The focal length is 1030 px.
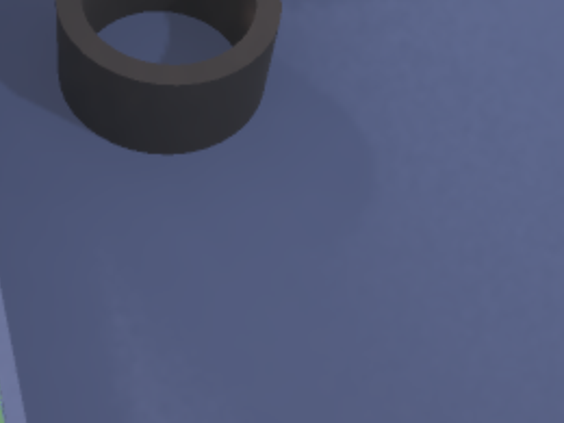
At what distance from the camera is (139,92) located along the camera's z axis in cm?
42.3

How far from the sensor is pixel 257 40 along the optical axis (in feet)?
1.438

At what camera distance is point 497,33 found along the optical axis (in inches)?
20.84

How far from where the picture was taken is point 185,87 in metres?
0.421

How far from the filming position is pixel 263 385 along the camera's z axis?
0.405 metres
